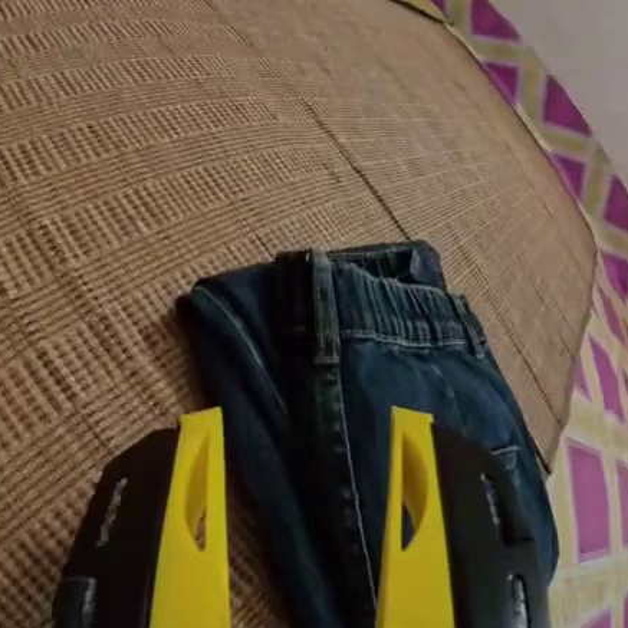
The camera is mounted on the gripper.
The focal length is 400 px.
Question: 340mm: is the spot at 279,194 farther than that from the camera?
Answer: no

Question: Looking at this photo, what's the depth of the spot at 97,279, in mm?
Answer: 126mm or so.

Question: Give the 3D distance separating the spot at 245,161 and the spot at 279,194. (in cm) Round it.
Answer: 2cm

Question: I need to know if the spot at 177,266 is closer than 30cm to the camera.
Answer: yes

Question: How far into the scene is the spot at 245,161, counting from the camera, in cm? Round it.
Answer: Close to 19cm.

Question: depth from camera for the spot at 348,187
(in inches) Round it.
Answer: Its depth is about 9in.

